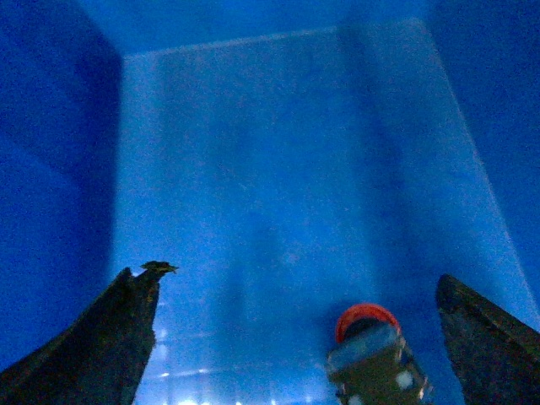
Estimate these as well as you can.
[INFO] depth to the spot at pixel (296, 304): 9 inches
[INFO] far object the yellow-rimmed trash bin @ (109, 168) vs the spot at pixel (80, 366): Not found
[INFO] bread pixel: Not found
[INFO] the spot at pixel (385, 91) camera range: 12 inches
